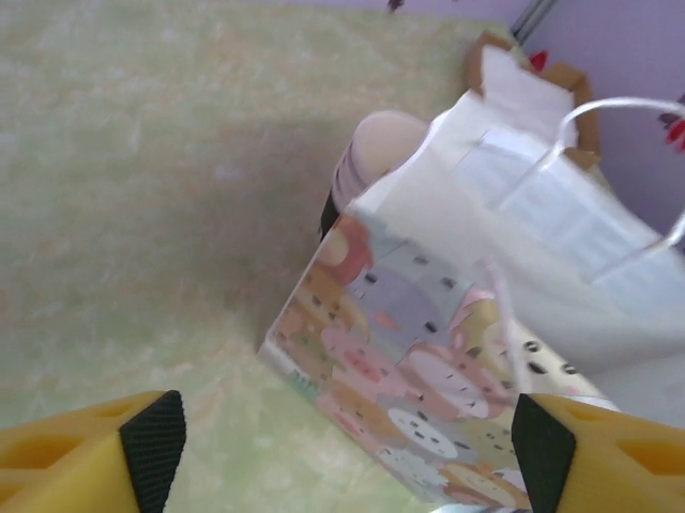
<question>Let me know the depth of pixel (625, 282). Measure in millimetres.</question>
<answer>254</answer>
<question>how far is it pixel (105, 496) to pixel (467, 323)
Measure in millimetres.</question>
<answer>147</answer>
<question>How far does the camera sit from pixel (467, 323) (millimetres)?</question>
<answer>181</answer>
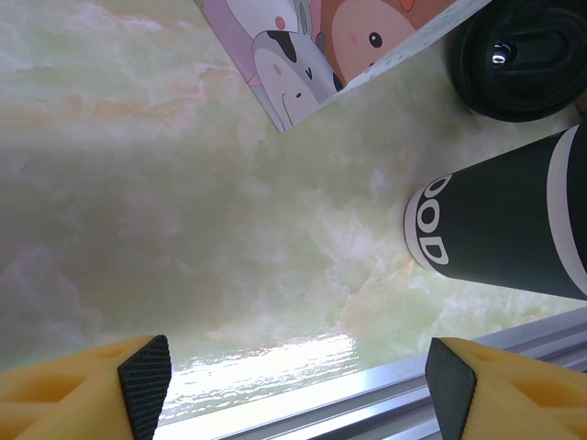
<question>Let me know the depth of pixel (472, 104). Measure in millimetres.</question>
<answer>251</answer>
<question>how far is it pixel (268, 223) to pixel (470, 185)
Measure in millimetres.</question>
<answer>104</answer>
<question>How far does the camera sit from the metal rail at (390, 384) (millimetres)?</question>
<answer>217</answer>
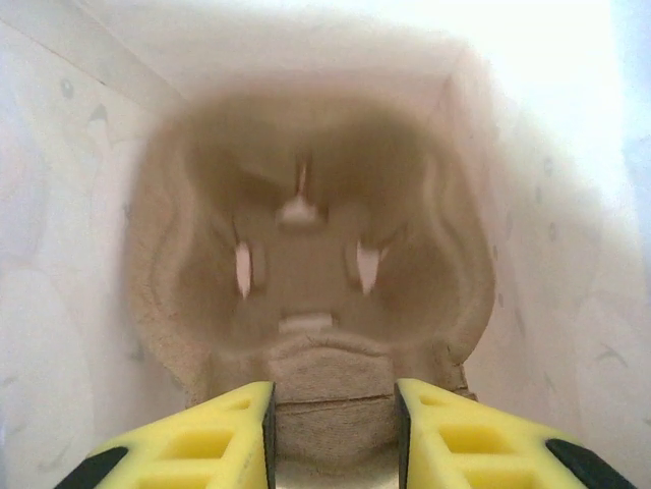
<question>Let me know the depth of pixel (419, 449). Measure in millimetres.</question>
<answer>65</answer>
<question>how far is it pixel (395, 462) to pixel (191, 437)
Measure in millimetres.</question>
<answer>47</answer>
<question>How far does the camera sit from pixel (191, 437) (millimetres)?</question>
<answer>70</answer>
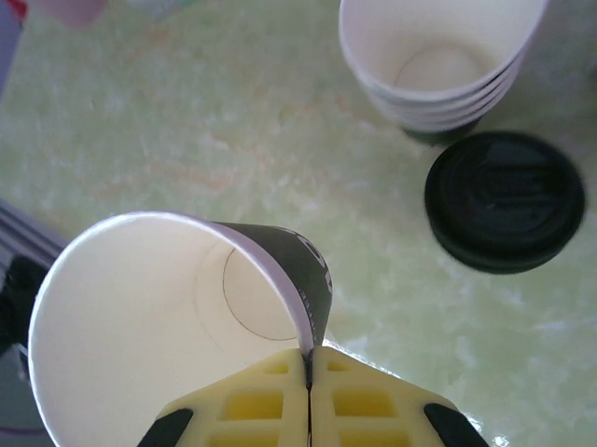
<question>Let me know the depth of the lidless dark paper cup at (140, 317). Measure in millimetres.</question>
<answer>138</answer>
<question>how far is it pixel (549, 85) to the lidless dark paper cup at (140, 317)
Measure in millimetres.</question>
<answer>327</answer>
<question>How far does the camera sit from pixel (82, 388) (millimetres)?</question>
<answer>117</answer>
